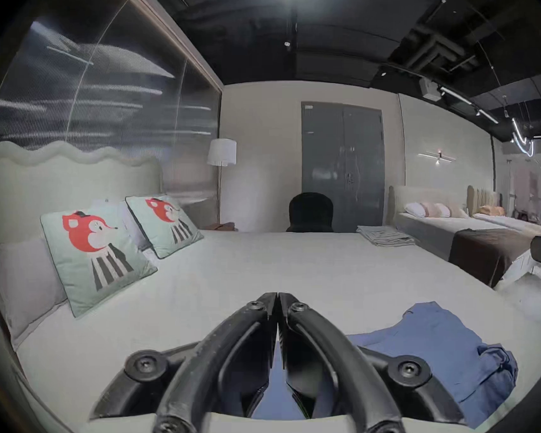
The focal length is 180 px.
From the lens, pixel (251, 243) is about 1.1 m away.
Pixel (401, 104) sits 2.3 m from the camera.
Between pixel (311, 70) and pixel (388, 189), the one that comes first in depth is pixel (311, 70).
